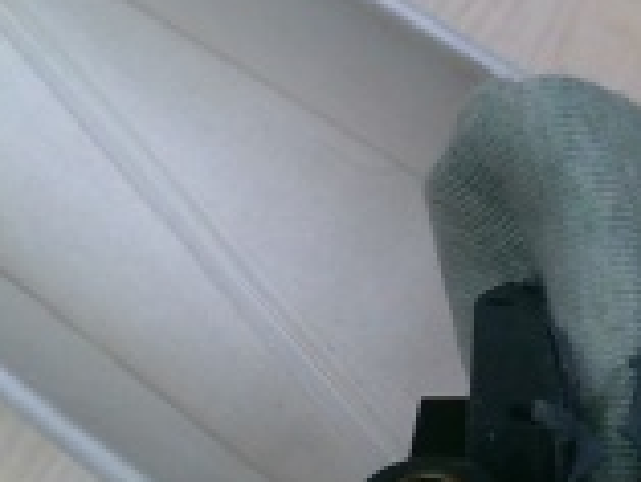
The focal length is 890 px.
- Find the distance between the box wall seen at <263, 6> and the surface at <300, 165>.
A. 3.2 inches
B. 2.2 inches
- B
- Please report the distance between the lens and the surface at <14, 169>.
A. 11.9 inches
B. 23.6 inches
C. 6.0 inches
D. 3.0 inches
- A
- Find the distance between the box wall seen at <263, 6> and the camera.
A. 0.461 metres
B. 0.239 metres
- B
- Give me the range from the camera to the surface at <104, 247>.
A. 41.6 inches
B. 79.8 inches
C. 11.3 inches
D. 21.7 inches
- C
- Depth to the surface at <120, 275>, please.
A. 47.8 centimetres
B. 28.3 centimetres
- B
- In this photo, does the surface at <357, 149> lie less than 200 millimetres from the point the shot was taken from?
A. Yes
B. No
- B
